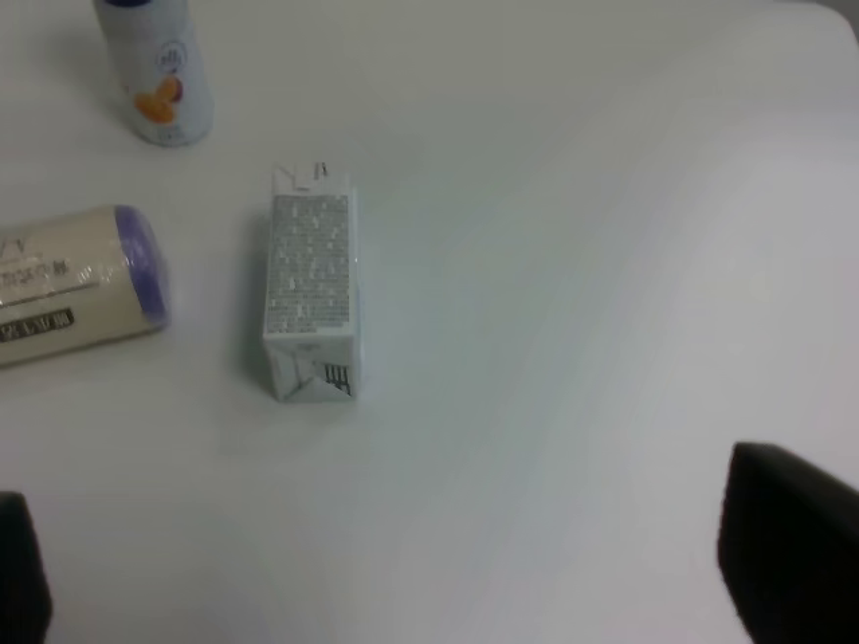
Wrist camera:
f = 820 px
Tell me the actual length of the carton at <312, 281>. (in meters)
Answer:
around 0.110 m
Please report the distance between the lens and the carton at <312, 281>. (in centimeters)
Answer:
37.6 cm.
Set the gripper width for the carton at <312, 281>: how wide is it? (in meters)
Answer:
I'd put it at 0.041 m.
